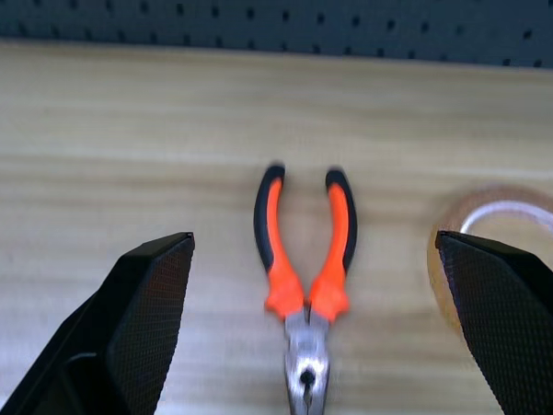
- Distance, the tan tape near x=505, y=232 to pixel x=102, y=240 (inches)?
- The tan tape near x=505, y=232 and pixel x=102, y=240 are 10.0 inches apart.
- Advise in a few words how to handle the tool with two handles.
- Grasp it by the padded handles.
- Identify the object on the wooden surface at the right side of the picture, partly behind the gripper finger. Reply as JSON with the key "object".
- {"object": "roll of tape"}
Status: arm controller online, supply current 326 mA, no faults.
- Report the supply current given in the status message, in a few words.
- 326 mA
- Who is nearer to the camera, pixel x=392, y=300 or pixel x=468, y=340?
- Of pixel x=392, y=300 and pixel x=468, y=340, nearest the camera position is pixel x=468, y=340.
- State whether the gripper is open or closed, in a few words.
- The gripper is open.
